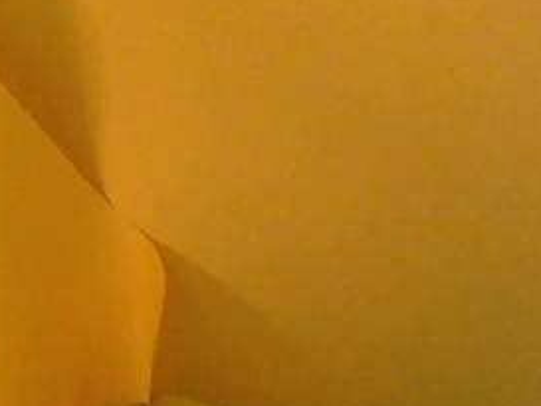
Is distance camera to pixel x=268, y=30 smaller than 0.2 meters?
yep
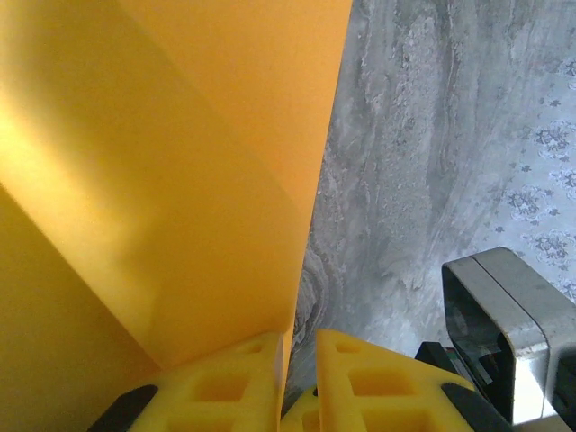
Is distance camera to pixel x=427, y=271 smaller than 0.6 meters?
yep
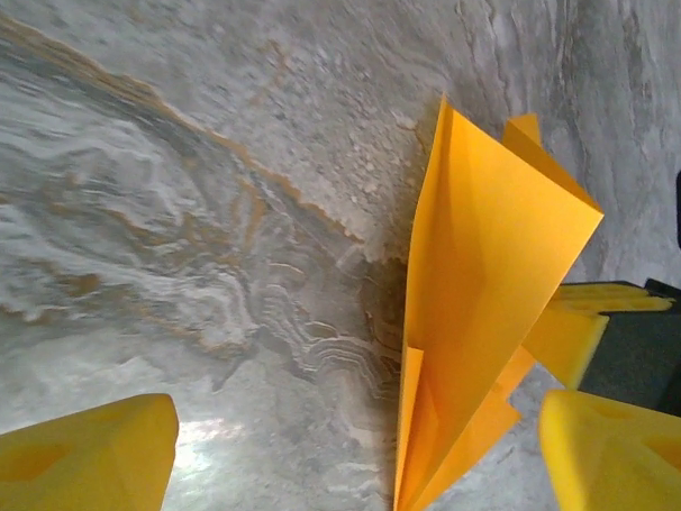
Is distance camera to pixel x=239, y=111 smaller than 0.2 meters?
yep
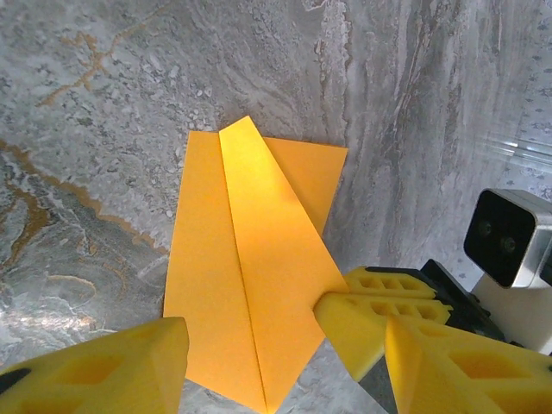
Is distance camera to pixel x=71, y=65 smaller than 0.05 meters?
nope
